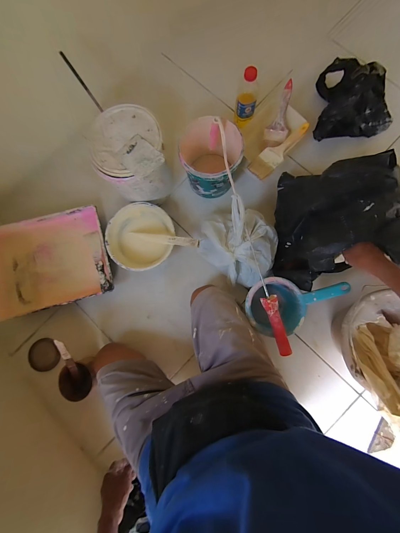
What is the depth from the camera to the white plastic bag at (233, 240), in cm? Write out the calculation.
Edge pixels: (203, 221), (266, 276)
Physical span across the line of sight ≈ 22.4 cm
Span in the image = √((266 - 203)² + (276 - 221)²) = 84 px
Focal length ≈ 220 px
Depth = focal length · physical span / span in the image = 220 · 22.4 / 84 = 58.7 cm
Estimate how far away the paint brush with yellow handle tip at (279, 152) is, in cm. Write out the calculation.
Edge pixels: (305, 122), (254, 175)
Physical span across the line of sight ≈ 20.5 cm
Span in the image = √((305 - 254)² + (175 - 122)²) = 74 px
Depth = focal length · physical span / span in the image = 220 · 20.5 / 74 = 60.9 cm
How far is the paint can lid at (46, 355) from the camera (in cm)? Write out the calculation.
Edge pixels: (44, 338), (44, 372)
Physical span across the line of sight ≈ 10.4 cm
Span in the image = 372 - 338 = 34 px
Depth = focal length · physical span / span in the image = 220 · 10.4 / 34 = 67.3 cm
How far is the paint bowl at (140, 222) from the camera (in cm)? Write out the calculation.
Edge pixels: (104, 234), (175, 234)
Physical span across the line of sight ≈ 21.4 cm
Span in the image = 175 - 104 = 71 px
Depth = focal length · physical span / span in the image = 220 · 21.4 / 71 = 66.3 cm
